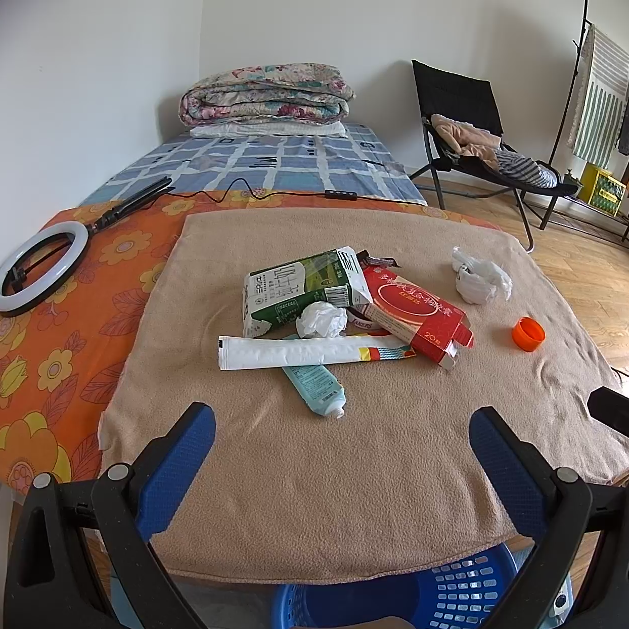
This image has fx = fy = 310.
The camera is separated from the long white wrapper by 26.9cm.
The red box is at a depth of 33.4cm.
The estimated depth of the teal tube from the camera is 27.9cm.
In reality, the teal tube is 3.5cm wide.
